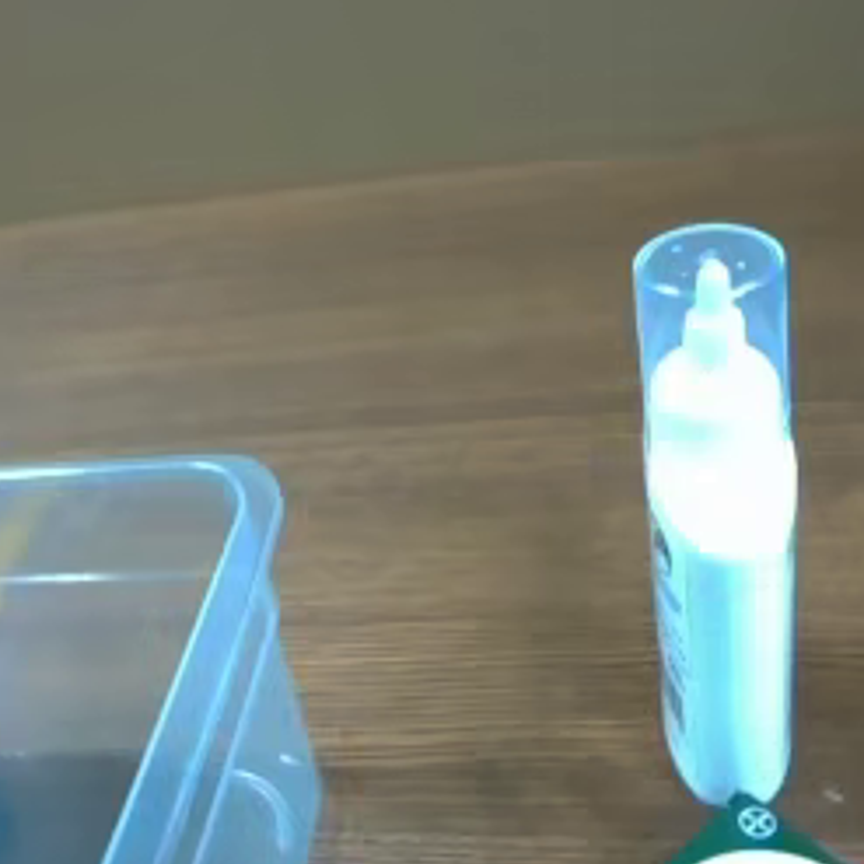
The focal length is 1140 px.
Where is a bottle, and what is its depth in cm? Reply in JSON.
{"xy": [711, 267], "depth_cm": 21.1}
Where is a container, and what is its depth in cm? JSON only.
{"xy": [43, 592], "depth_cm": 29.6}
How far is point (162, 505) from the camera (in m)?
0.27
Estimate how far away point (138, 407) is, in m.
0.47
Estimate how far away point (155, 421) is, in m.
0.46
